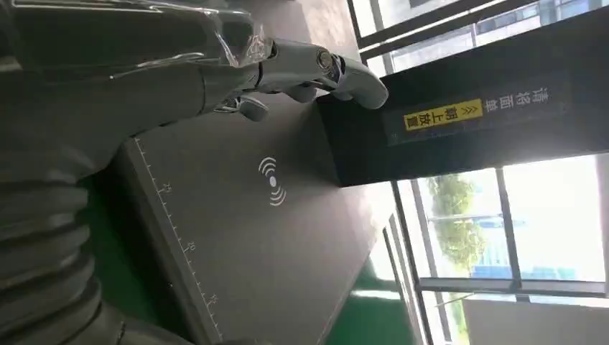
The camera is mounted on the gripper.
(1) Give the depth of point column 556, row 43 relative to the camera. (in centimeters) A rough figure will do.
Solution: 31 cm
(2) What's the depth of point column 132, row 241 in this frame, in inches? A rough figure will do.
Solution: 9 in
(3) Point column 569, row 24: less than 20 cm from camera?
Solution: no
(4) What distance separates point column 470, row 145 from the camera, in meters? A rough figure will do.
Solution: 0.37 m
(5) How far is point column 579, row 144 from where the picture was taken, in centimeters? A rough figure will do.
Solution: 32 cm
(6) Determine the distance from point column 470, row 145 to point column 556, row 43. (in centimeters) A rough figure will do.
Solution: 13 cm
